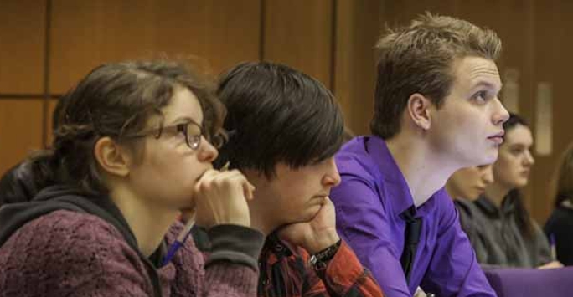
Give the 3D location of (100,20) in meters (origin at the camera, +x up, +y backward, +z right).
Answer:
(0.77, -11.87, -1.12)

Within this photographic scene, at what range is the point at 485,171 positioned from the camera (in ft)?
30.7

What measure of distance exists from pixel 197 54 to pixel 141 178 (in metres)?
8.85

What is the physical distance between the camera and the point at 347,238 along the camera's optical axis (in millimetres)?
4582

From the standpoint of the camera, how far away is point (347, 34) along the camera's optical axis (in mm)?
12437

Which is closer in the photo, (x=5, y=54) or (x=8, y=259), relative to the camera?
(x=8, y=259)

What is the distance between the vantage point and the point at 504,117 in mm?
5039

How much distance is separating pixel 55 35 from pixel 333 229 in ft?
25.8

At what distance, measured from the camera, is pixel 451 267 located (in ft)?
16.6

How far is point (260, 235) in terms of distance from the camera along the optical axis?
3174 mm

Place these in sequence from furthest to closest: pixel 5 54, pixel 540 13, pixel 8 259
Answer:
1. pixel 540 13
2. pixel 5 54
3. pixel 8 259

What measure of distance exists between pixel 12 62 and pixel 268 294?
8.14m

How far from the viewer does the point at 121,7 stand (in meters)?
12.0

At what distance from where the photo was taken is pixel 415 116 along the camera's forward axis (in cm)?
511

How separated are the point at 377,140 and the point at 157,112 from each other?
6.75 ft

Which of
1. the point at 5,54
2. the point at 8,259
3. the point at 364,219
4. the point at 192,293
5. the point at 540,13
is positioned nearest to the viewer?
the point at 8,259

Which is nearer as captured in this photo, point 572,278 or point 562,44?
point 572,278

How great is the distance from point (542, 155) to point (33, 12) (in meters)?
4.10

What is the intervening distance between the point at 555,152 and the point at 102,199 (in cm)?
1118

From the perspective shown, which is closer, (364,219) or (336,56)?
(364,219)

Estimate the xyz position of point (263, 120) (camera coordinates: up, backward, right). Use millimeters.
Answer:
(55, -3832, -45)

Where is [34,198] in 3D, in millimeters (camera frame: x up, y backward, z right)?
(-79, -3107, -396)

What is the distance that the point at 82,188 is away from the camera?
305cm
